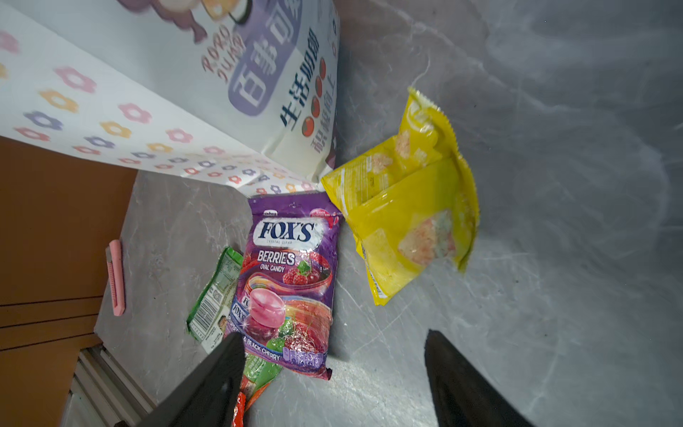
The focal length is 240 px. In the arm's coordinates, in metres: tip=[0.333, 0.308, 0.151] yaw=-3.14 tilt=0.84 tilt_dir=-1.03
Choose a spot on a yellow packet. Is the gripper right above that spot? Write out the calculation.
Yellow packet: pixel (402, 191)
Going straight down, the gripper lands at: (408, 301)
Offset right in the image ≈ 0.015 m (as if seen from straight overhead; perspective puts the point's pixel left of the landing spot)
Offset up in the image ≈ 0.075 m
Image right, in the arm's axes = (cos(yaw), sin(yaw)) = (cos(-3.14), sin(-3.14)) = (-1.000, -0.002)
Image up, in the arm's axes = (-sin(yaw), cos(yaw)) = (0.002, -1.000)
Move = offset right × image right + offset up × image up = 0.015 × (-1.000, -0.002) + 0.075 × (0.002, -1.000) = (-0.015, -0.075) m
New position = tip + move = (0.333, 0.308) + (-0.015, -0.075) = (0.318, 0.233) m
Distance to move = √((-0.015)² + (-0.075)²) = 0.076 m
Lined up (within 0.02 m)? 0.076 ≥ 0.02, so no
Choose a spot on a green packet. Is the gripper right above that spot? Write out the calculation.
Green packet: pixel (207, 319)
Going straight down, the gripper lands at: (408, 301)
Offset right in the image ≈ -0.252 m
Offset up in the image ≈ -0.034 m
Image right, in the arm's axes = (cos(yaw), sin(yaw)) = (cos(-3.14), sin(-3.14)) = (-1.000, -0.002)
Image up, in the arm's axes = (-sin(yaw), cos(yaw)) = (0.002, -1.000)
Move = offset right × image right + offset up × image up = -0.252 × (-1.000, -0.002) + (-0.034) × (0.002, -1.000) = (0.252, 0.035) m
New position = tip + move = (0.333, 0.308) + (0.252, 0.035) = (0.585, 0.343) m
Distance to move = √(0.252² + 0.035²) = 0.254 m
Lined up (within 0.02 m)? 0.254 ≥ 0.02, so no
